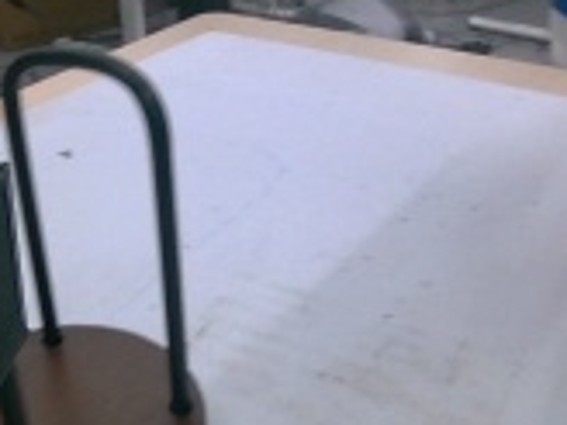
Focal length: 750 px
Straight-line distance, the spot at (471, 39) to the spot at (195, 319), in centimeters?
259.3 centimeters.
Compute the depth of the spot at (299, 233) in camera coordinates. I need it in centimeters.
38.5 centimeters.
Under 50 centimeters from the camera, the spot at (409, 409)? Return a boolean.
True
